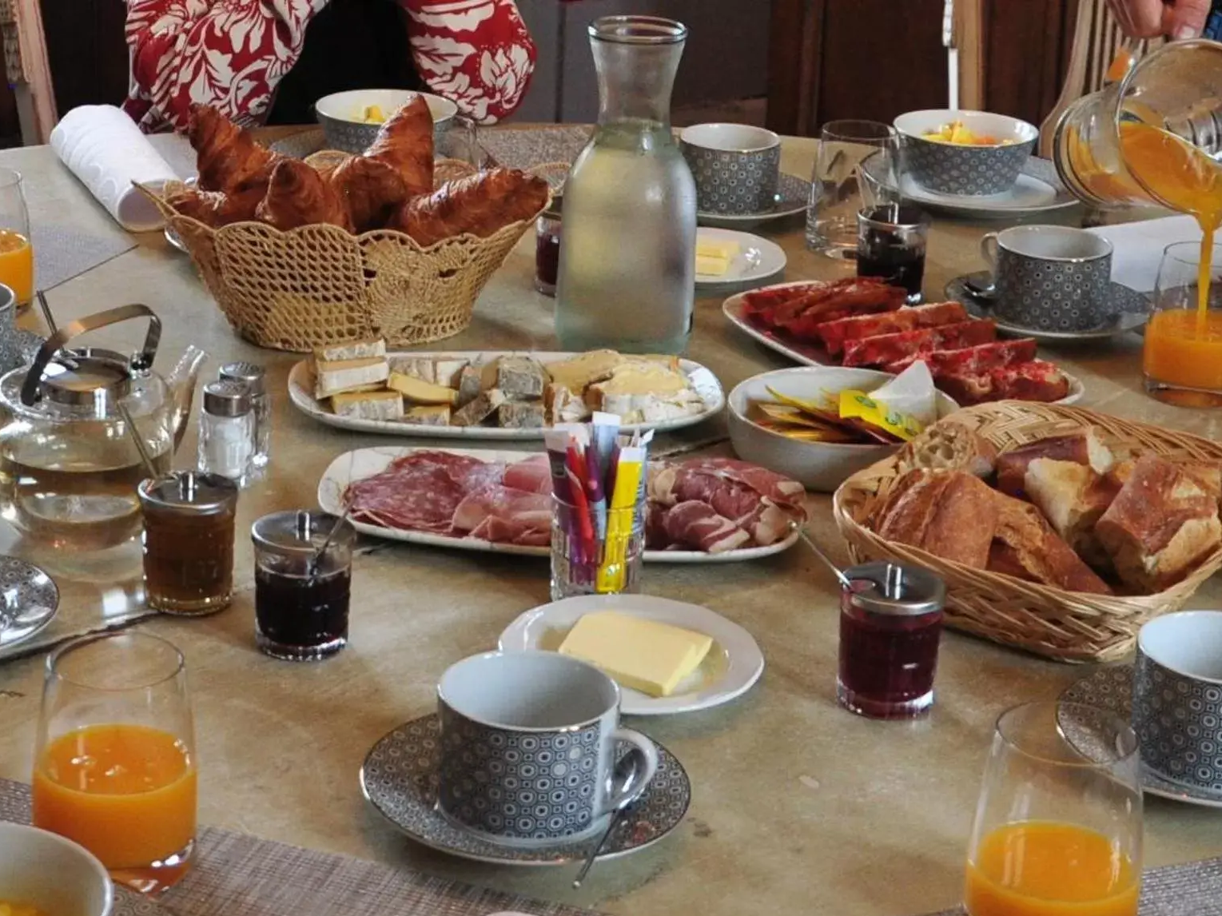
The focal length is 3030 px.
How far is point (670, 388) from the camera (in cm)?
205.8
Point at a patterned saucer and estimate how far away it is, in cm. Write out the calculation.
Position in the image: (422, 820)
Opposite edges: (359, 782), (678, 824)
Apparent size = sqrt((678 - 359)^2 + (824 - 782)^2) = 322 px
Real size ≈ 16.4 cm
Distance = focal length * real size / apparent size = 3030 * 16.4 / 322 = 154.3 cm
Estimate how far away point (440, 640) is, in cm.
174.1
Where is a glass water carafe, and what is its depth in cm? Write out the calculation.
Position in the image: (629, 202)
Opposite edges: (622, 349), (639, 16)
Apparent size = sqrt((639 - 622)^2 + (349 - 16)^2) = 333 px
Real size ≈ 23.4 cm
Distance = focal length * real size / apparent size = 3030 * 23.4 / 333 = 212.9 cm
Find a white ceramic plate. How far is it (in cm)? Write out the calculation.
Position in the image: (387, 454)
Opposite edges: (320, 482), (794, 545)
Apparent size = sqrt((794 - 320)^2 + (545 - 482)^2) = 478 px
Real size ≈ 30.1 cm
Distance = focal length * real size / apparent size = 3030 * 30.1 / 478 = 190.8 cm
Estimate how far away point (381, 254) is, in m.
2.106
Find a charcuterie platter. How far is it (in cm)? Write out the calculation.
Position in the image: (523, 503)
Opposite edges: (316, 492), (804, 517)
Apparent size = sqrt((804 - 316)^2 + (517 - 492)^2) = 489 px
Real size ≈ 30.0 cm
Distance = focal length * real size / apparent size = 3030 * 30.0 / 489 = 185.9 cm
